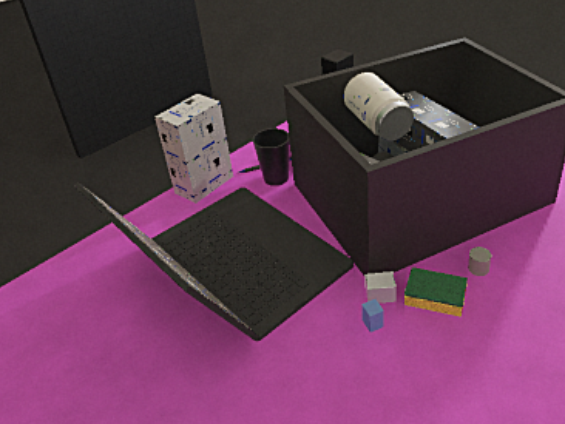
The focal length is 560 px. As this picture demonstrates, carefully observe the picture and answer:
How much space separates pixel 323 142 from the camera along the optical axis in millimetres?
885

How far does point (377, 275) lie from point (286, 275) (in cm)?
14.8

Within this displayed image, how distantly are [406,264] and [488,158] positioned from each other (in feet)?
0.713

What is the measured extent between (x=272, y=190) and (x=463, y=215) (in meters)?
0.383

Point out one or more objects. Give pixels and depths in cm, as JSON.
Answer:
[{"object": "jar", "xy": [378, 107], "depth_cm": 90.7}, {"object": "cup", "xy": [274, 156], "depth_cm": 106.6}, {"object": "block", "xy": [380, 287], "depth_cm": 84.6}, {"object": "box", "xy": [195, 147], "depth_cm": 104.6}]

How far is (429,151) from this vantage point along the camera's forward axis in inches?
30.95

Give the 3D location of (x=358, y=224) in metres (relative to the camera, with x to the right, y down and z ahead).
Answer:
(0.117, 0.019, 0.858)

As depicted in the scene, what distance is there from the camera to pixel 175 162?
106.9 cm

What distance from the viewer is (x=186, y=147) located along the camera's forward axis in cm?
102.8

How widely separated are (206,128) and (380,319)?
47.7cm

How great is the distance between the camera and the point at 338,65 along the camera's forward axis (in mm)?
2285

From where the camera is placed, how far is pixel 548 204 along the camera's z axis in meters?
0.989

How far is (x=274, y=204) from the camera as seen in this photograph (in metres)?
1.079

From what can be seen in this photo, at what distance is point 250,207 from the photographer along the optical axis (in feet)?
3.479

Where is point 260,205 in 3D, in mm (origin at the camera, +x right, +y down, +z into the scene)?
(-40, -13, 1061)
